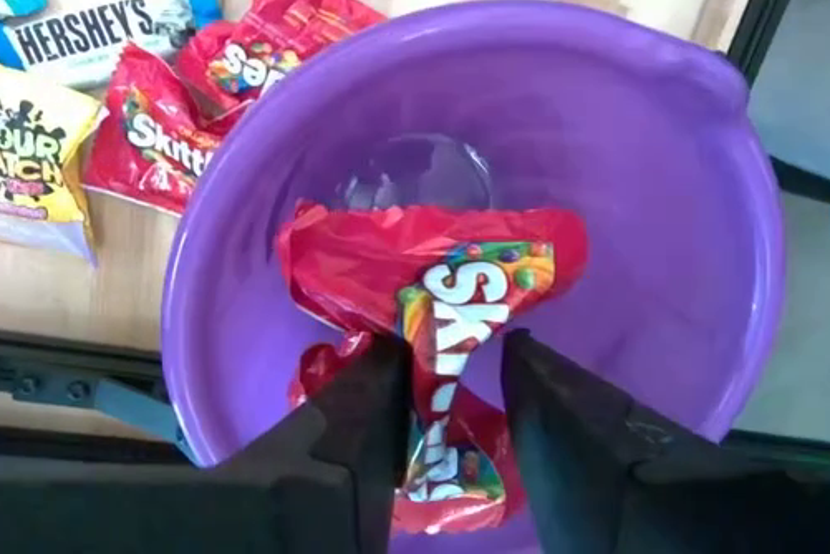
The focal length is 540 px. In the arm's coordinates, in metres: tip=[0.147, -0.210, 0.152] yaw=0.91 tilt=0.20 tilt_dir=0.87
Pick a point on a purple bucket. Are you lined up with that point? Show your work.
Purple bucket: at (698, 256)
Going straight down, the gripper lands at: (362, 185)
Offset right in the picture: about 0.090 m
Offset up in the picture: about 0.000 m
Picture right, in the arm's axes = (cos(yaw), sin(yaw)) = (cos(0.91), sin(0.91)) = (0.614, 0.790)
Picture up, in the arm's axes = (-sin(yaw), cos(yaw)) = (-0.790, 0.614)
Move = offset right * picture right + offset up * picture up = 0.090 * (0.614, 0.790) + 0.000 * (-0.790, 0.614) = (0.055, 0.071) m
Target = tip + move = (0.147, -0.210) + (0.055, 0.071) = (0.202, -0.139) m
Distance to move = sqrt(0.055^2 + 0.071^2) = 0.090 m
Lined up (within 0.02 m)? 0.090 >= 0.02, so no
